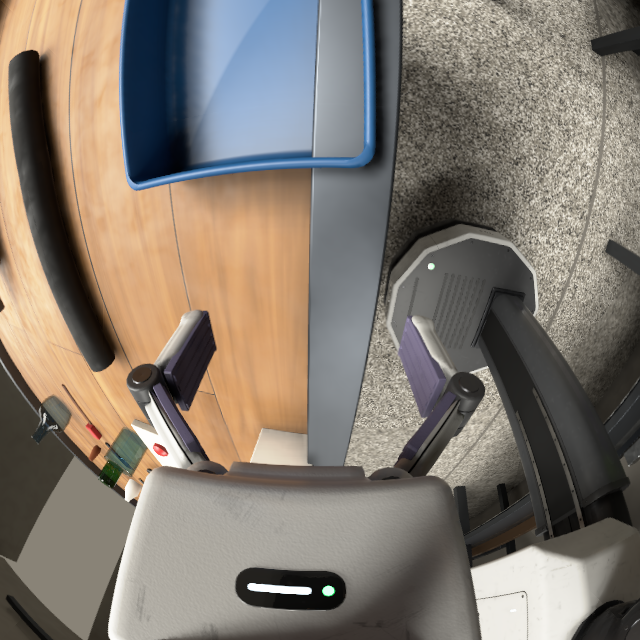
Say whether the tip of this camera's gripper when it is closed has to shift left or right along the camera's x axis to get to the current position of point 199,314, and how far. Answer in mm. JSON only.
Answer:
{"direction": "left", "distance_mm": 51}

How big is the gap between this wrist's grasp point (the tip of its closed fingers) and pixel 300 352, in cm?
10.2

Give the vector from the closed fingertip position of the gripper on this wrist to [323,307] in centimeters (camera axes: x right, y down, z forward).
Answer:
(0.9, -1.3, 2.3)

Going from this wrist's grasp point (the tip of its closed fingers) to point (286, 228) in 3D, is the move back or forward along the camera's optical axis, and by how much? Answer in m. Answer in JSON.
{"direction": "forward", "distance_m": 0.041}

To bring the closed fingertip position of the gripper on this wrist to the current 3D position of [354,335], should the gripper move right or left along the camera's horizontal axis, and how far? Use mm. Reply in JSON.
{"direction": "right", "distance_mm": 27}

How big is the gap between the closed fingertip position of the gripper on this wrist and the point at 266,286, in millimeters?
82

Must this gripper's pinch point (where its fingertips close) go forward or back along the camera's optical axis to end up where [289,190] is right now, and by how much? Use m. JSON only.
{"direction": "forward", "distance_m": 0.026}

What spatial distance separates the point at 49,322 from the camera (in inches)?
11.82

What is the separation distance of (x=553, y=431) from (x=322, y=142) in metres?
0.626

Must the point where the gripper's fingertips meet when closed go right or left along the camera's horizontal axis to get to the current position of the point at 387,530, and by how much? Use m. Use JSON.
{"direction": "right", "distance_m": 0.019}

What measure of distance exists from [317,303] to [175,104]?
170 mm

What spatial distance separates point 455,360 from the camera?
929mm

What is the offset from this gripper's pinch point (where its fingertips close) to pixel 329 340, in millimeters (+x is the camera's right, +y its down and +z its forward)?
(12, 7, 36)

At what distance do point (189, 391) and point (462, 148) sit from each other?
3.447 feet

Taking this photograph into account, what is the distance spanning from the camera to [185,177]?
0.117 m

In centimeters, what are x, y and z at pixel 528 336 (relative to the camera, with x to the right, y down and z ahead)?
(53.1, 4.2, 56.4)

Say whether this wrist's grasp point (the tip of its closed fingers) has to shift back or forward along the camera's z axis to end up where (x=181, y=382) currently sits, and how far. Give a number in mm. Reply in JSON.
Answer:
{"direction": "back", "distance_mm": 38}

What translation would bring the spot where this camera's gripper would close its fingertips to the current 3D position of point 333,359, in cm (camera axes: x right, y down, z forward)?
(1.5, 2.0, 4.4)

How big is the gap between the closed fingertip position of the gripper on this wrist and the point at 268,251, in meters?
0.081

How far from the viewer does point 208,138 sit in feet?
0.468
